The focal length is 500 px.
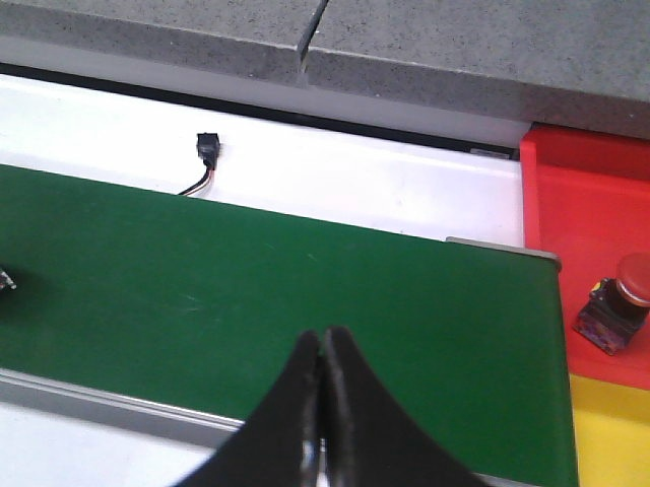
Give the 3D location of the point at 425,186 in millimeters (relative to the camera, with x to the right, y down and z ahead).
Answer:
(98, -44, 477)

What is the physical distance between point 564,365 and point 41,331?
313 millimetres

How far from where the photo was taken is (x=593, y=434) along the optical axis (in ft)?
1.11

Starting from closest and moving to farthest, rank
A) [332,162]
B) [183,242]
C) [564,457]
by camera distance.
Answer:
[564,457] → [183,242] → [332,162]

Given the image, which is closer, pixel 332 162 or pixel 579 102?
pixel 579 102

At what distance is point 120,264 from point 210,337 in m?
0.09

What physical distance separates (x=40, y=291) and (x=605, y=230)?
44.7cm

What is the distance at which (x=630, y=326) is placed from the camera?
345 millimetres

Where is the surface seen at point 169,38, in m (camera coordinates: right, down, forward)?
(-0.144, -0.183, 0.474)

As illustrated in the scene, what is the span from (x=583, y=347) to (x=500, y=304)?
102 millimetres

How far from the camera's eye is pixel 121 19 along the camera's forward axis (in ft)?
1.55

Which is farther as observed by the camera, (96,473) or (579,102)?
(579,102)

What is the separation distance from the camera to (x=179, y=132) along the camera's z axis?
0.52m

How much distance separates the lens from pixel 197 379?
0.29 metres

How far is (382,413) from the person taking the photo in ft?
0.26

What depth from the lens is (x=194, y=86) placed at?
0.53 meters

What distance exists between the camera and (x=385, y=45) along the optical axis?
0.46 meters

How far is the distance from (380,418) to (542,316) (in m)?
0.28

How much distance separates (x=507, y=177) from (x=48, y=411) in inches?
16.87

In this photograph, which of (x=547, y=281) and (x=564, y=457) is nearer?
(x=564, y=457)

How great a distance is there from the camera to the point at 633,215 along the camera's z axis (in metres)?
0.45

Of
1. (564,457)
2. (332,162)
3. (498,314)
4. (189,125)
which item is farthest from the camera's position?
(189,125)

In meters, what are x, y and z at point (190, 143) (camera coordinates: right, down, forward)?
(-0.134, -0.090, 0.510)
